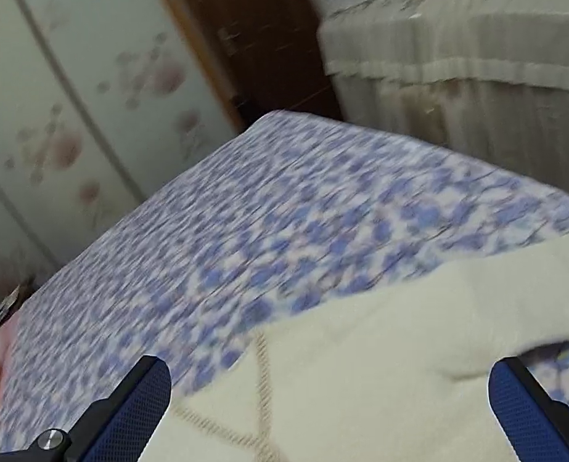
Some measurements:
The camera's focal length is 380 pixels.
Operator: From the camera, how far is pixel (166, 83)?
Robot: Approximately 196.5 cm.
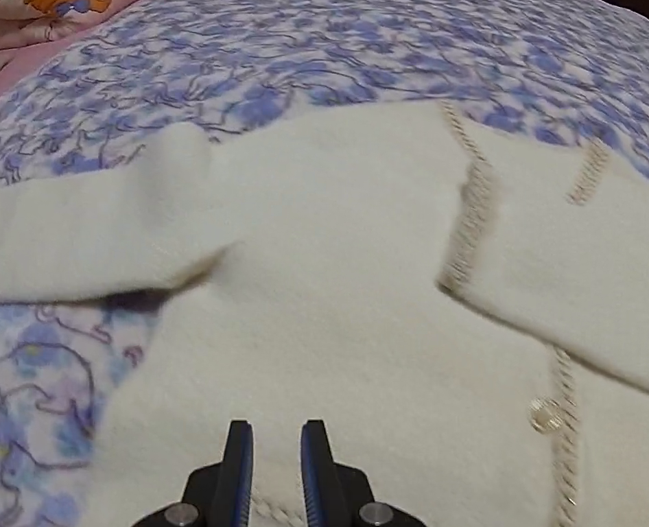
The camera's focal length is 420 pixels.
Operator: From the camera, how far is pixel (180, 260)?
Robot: Approximately 29.8 cm.
